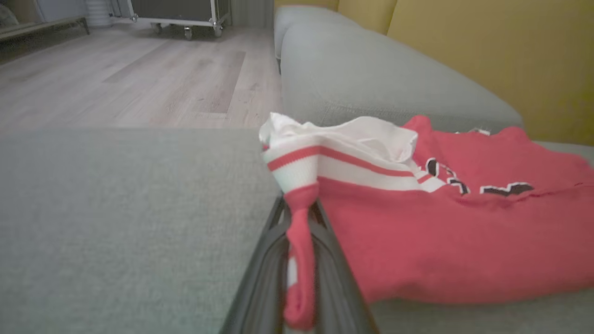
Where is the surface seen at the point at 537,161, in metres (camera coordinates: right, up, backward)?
(0.294, 0.019, -0.264)

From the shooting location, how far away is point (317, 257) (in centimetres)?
7.0

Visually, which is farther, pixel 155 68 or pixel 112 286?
pixel 155 68

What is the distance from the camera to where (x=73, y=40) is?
5.876 feet

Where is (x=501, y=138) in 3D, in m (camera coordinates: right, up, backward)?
(0.302, 0.057, -0.324)

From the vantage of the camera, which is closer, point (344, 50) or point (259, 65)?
point (344, 50)

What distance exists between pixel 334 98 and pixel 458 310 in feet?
1.393

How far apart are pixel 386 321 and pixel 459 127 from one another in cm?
51.9

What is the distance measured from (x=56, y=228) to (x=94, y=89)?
1422 millimetres

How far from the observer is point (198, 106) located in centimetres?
109.1

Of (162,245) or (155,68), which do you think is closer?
(162,245)

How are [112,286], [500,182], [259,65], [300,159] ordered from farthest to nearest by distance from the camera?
[259,65] > [500,182] > [112,286] > [300,159]

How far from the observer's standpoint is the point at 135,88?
1.180 meters

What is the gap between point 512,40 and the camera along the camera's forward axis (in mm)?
612

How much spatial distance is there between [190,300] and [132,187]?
0.112m

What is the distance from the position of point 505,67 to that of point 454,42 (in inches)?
10.36

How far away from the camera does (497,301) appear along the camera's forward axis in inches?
4.75

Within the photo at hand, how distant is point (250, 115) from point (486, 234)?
104.3 cm

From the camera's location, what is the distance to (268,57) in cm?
188.1

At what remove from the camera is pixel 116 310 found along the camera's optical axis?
0.110 m

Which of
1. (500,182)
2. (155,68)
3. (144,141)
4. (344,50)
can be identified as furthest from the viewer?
(155,68)

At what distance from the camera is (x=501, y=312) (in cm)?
12.4

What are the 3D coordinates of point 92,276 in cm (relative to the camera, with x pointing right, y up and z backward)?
(-11.4, -5.5, -12.1)
